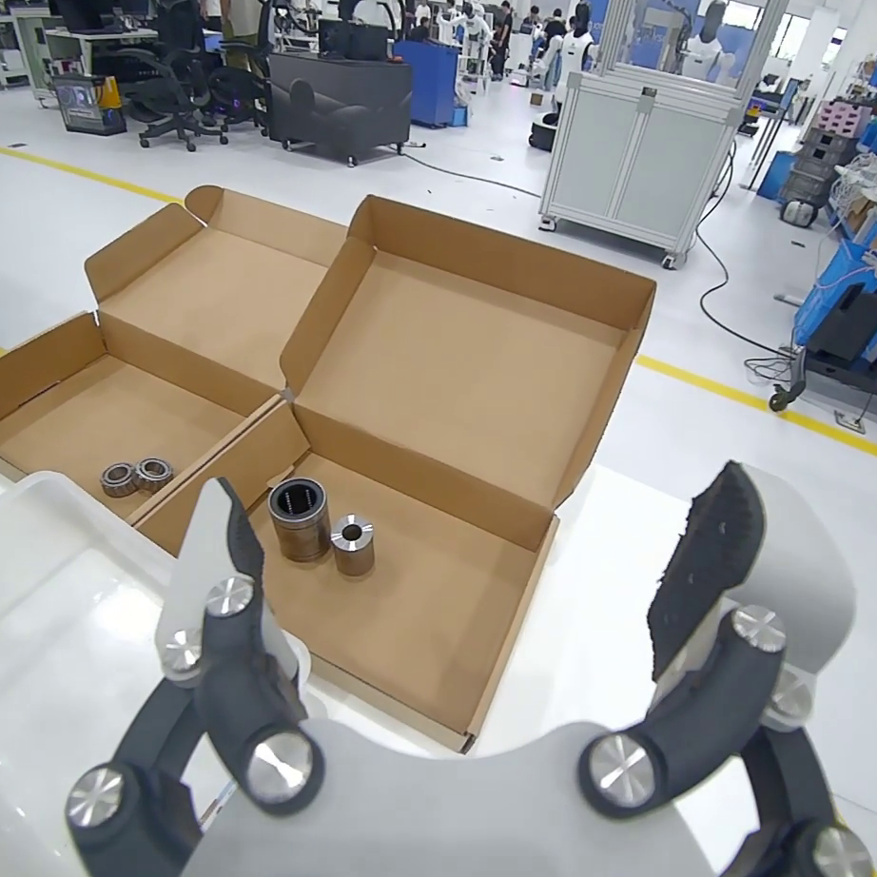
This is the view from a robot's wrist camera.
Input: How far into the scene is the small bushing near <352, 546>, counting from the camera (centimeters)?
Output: 40.8 cm.
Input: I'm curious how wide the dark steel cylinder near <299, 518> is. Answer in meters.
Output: 0.046 m.
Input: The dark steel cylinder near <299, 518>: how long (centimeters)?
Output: 8.3 cm.
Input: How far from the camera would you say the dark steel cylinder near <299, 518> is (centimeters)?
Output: 39.5 cm.
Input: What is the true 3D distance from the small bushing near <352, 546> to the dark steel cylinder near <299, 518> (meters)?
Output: 0.052 m.
